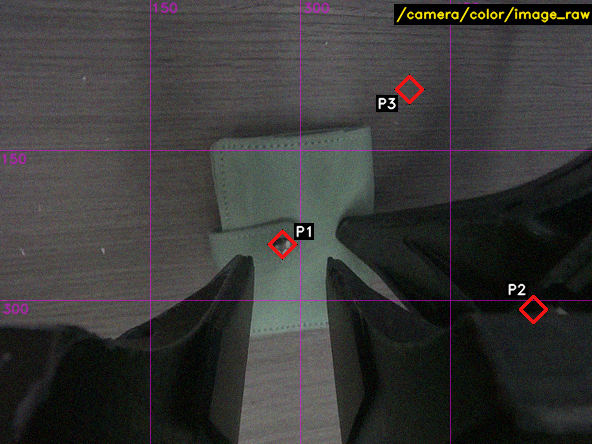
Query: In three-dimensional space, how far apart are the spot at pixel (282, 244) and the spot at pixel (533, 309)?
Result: 106 mm
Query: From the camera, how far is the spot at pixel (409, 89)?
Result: 183 mm
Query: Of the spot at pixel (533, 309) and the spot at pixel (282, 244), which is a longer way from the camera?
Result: the spot at pixel (282, 244)
